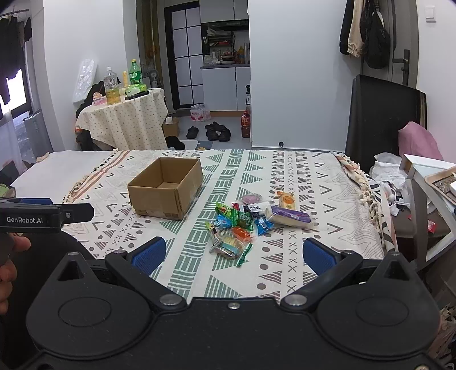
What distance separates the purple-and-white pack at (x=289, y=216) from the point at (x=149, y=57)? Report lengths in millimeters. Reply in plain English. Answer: Best guess: 3601 millimetres.
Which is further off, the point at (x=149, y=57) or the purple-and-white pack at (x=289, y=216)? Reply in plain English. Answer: It would be the point at (x=149, y=57).
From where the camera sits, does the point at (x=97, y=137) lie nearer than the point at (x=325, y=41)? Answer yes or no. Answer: yes
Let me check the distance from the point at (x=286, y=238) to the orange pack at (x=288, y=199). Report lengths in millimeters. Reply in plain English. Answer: approx 130 millimetres
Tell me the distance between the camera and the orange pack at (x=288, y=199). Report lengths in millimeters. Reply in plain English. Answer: About 575 millimetres from the camera.
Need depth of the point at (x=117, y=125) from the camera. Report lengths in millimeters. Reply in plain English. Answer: Roughly 1023 millimetres.
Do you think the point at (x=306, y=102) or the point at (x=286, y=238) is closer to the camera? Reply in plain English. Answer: Closer: the point at (x=286, y=238)
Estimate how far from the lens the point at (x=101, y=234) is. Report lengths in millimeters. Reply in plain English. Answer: That's 505 millimetres.
